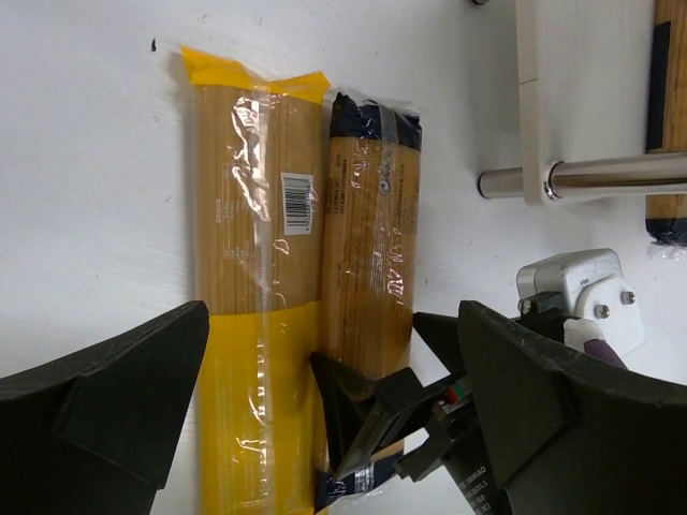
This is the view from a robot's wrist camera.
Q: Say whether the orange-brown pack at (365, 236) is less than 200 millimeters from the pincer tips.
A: Yep.
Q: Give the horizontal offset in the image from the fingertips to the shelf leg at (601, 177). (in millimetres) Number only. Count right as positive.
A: 175
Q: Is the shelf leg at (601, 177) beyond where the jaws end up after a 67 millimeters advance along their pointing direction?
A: Yep.
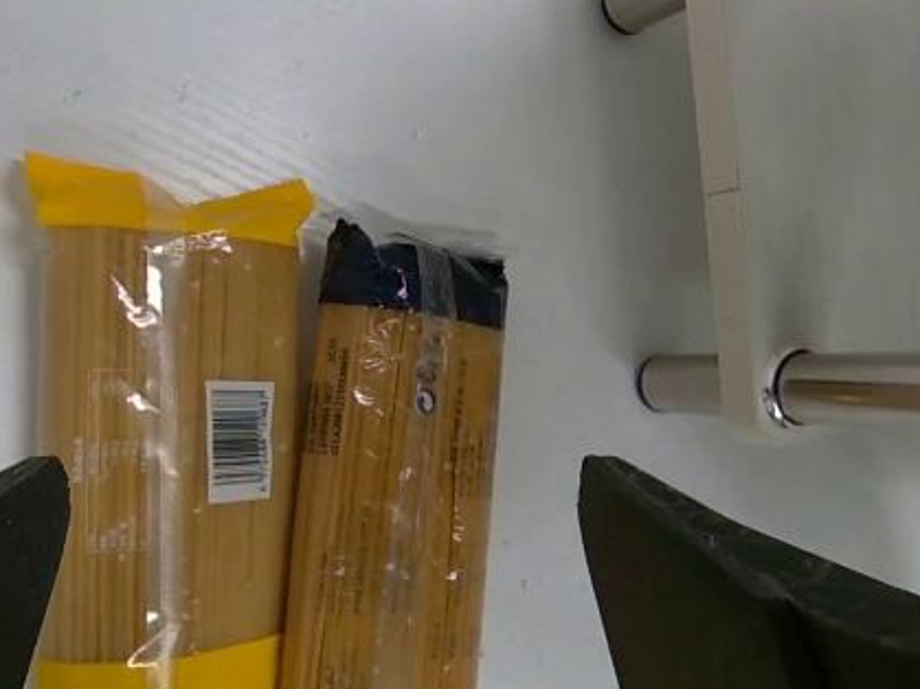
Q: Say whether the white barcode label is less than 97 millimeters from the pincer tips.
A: Nope.
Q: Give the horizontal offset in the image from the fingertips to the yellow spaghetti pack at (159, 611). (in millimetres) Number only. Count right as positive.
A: -51
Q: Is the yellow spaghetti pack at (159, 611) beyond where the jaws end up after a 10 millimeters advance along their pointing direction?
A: Yep.
